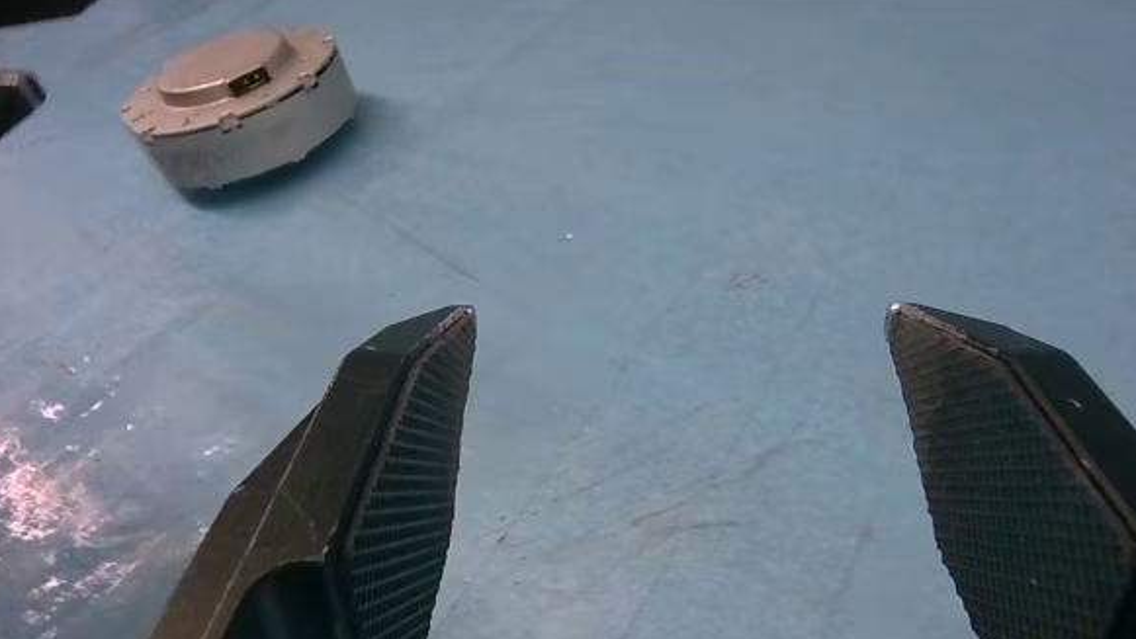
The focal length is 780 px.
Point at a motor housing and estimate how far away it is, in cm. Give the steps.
Pixel: (239, 112)
Edges: (141, 145), (345, 66)
Span in pixels = sqrt((345 - 141)^2 + (145 - 66)^2) = 219 px
Physical span: about 9.2 cm
Distance from the camera = focal length * physical span / span in pixels = 780 * 9.2 / 219 = 32.8 cm
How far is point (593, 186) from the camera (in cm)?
30.5
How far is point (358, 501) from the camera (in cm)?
6.5
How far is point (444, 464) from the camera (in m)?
0.088
